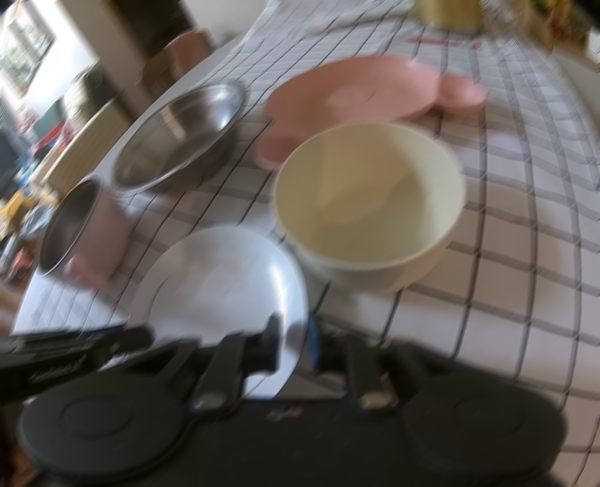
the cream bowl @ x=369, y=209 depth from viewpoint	8.1 in.
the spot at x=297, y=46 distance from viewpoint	17.1 in.
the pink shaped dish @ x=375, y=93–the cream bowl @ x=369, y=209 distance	7.0 in.
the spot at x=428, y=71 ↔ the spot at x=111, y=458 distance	14.6 in.
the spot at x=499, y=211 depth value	6.9 in.
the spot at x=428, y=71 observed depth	9.5 in.
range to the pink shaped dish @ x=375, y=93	11.1 in.
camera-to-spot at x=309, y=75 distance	11.6 in.
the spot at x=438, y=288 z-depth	6.6 in.
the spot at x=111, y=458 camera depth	1.3 in.
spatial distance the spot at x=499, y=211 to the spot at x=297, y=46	18.9 in.
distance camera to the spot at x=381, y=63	10.9 in.
